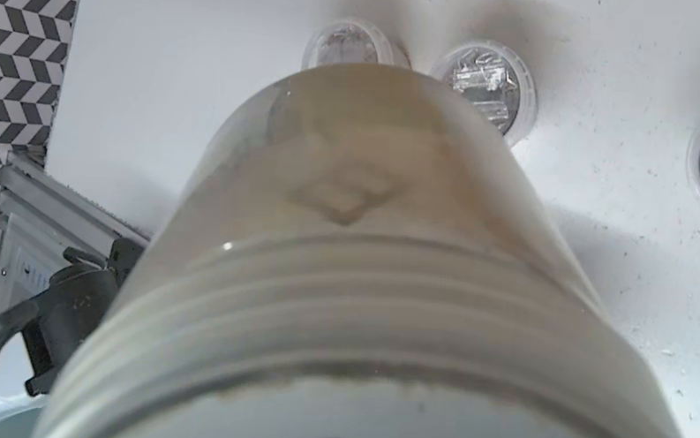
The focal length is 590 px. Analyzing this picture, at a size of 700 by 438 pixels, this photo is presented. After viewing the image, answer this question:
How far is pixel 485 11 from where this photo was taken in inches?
16.24

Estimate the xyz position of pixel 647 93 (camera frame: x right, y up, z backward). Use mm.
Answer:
(185, 75, -374)

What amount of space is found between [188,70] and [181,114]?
3.9 centimetres

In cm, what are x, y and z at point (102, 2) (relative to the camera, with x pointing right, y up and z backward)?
(-25.4, 20.9, -58.0)

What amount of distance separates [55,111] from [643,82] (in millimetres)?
560

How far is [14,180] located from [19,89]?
0.316 ft

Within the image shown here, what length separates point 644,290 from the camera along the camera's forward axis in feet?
1.26

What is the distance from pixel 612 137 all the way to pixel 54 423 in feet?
1.27

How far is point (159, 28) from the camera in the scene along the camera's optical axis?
0.55 meters

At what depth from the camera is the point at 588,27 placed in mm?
385

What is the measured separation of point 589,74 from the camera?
38.8 cm

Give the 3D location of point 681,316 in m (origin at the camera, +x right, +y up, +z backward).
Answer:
(0.200, -0.052, -0.378)

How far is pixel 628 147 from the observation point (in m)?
0.38

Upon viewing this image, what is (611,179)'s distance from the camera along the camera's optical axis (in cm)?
38.8

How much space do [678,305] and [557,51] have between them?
0.540 ft

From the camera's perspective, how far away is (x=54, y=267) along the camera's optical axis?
627mm

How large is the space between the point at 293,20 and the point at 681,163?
29.9 cm

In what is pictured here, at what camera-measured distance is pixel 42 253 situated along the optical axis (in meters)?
0.64
